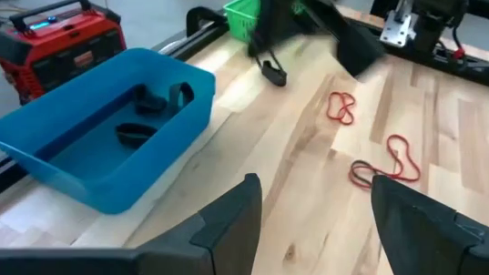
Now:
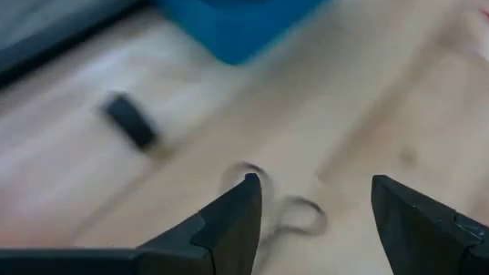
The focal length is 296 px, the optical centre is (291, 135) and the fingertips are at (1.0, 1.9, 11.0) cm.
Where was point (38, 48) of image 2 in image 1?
out of view
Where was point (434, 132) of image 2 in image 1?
[306, 225]
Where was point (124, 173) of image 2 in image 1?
out of view
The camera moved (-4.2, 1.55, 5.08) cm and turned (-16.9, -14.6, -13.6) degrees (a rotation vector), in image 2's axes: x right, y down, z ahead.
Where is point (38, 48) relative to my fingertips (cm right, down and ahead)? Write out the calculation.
Match in image 1: out of view, so can't triangulate
Estimated depth ≈ 24.0 cm
Right of the camera ≈ -20.8 cm
Down from the camera ≈ -7.2 cm
From the fingertips = (right, down, depth) - fingertips = (-20.8, -7.2, 24.0) - (1.0, 1.9, 11.0) = (-21.8, -9.1, 13.0) cm
Between the fingers? no
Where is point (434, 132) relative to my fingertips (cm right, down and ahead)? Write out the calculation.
Match in image 1: (306, 225)
Lens distortion: small
Without the rotation = (306, 225) rotated by (16.9, 14.6, 13.6) degrees = (370, 147)
Parallax in x = 370 - 434 = -64 px
Pixels from centre = 370 - 291 = 79 px
Depth = (focal length × move right - pixels from centre × move ahead) / parallax = (296 × (-4.2) - 79 × 5.08) / (-64) = (-1243.2 - 401.32) / (-64) = -1644.52 / (-64) = 25.7 cm
Right of the camera = (x - centre x) × depth / focal length = (434 - 291) × 25.7 / 296 = 12.4 cm
Down from the camera = (y - centre y) × depth / focal length = (132 - 135) × 25.7 / 296 = -0.3 cm
From the fingertips = (right, down, depth) - fingertips = (12.4, -0.3, 25.7) - (1.0, 1.9, 11.0) = (11.4, -2.2, 14.7) cm
Between the fingers? no
